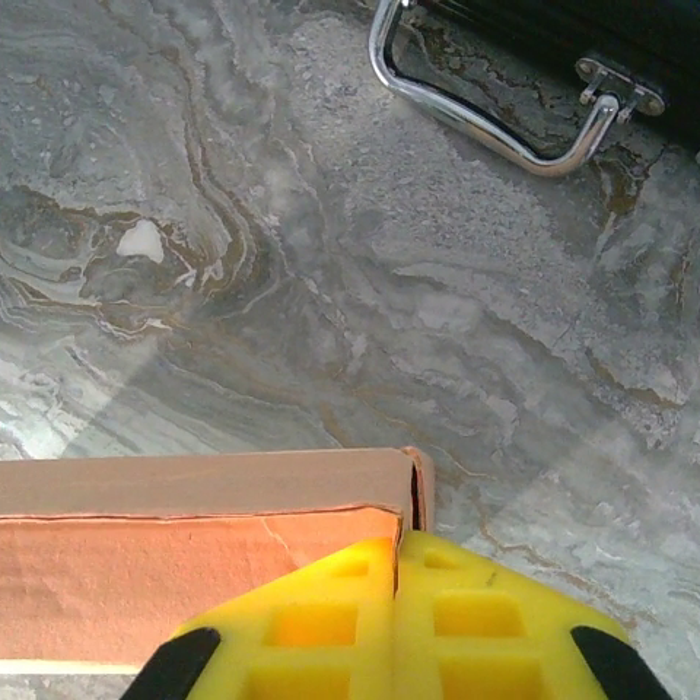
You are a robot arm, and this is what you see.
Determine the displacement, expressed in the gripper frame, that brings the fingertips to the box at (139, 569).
5.0 cm to the left, 1.4 cm down, 1.3 cm forward
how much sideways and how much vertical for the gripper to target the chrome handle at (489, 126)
4.0 cm to the right, 5.6 cm up
